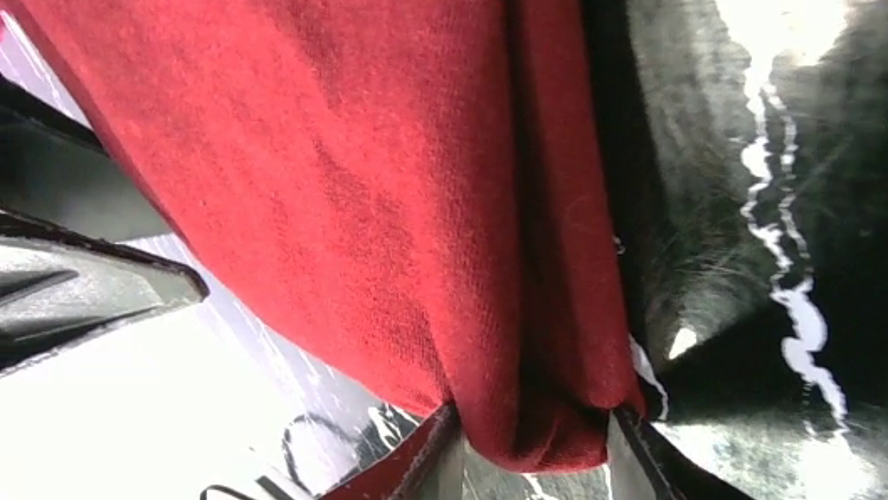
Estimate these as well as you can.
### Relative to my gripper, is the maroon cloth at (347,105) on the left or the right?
left

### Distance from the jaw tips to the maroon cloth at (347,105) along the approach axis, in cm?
2.0

